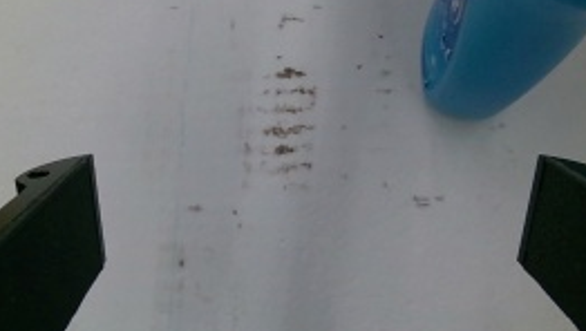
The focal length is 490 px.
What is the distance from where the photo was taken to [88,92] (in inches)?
11.36

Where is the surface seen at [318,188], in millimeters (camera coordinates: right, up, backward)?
(14, -13, -269)

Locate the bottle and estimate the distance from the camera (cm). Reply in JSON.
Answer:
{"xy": [511, 34], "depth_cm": 17.1}

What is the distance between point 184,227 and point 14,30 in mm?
170

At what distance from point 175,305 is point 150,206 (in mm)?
57

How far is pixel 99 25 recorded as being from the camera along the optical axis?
0.294m

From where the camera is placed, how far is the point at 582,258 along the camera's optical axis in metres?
0.089

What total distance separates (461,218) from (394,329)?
6.9cm

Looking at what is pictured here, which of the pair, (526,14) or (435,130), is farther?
(435,130)

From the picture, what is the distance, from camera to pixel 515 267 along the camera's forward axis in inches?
10.07

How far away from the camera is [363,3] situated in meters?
0.281

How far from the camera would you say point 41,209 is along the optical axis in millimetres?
78

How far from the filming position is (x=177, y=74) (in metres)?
0.285

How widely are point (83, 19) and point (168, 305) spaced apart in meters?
0.183

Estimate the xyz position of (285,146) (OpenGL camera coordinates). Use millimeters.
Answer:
(-5, 11, -274)

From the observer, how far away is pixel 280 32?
0.283 metres

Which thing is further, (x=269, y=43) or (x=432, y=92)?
(x=269, y=43)
